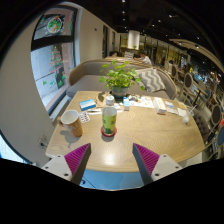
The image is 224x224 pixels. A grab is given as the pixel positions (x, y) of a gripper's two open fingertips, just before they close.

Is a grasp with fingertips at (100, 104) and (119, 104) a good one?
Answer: Yes

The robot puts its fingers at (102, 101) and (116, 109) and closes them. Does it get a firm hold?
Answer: Yes

